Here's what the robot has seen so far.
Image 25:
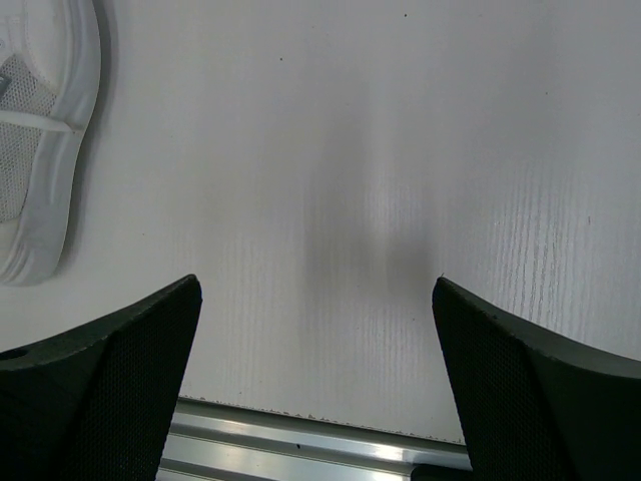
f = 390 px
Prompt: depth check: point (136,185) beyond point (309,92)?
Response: Yes.

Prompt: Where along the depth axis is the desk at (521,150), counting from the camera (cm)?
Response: 22.2 cm.

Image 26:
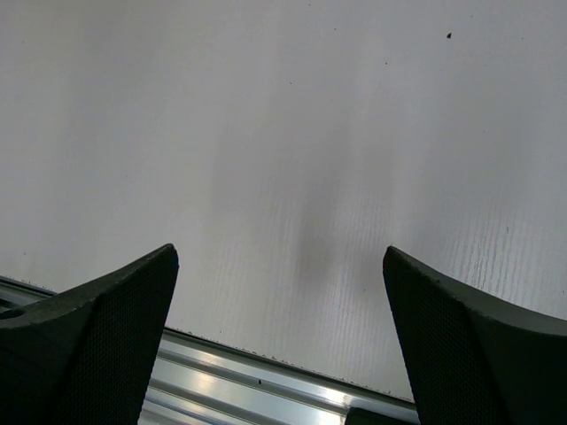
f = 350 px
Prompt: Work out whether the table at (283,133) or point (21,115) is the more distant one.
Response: Point (21,115).

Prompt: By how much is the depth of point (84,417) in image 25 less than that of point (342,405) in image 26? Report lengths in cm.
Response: 19.3 cm.

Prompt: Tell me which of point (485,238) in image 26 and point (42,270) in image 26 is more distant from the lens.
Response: Point (42,270) in image 26.

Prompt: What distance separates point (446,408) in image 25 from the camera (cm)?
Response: 24.1 cm.

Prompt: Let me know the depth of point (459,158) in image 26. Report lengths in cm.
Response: 26.0 cm.

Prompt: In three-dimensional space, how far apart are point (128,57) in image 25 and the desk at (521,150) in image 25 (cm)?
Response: 28.1 cm.

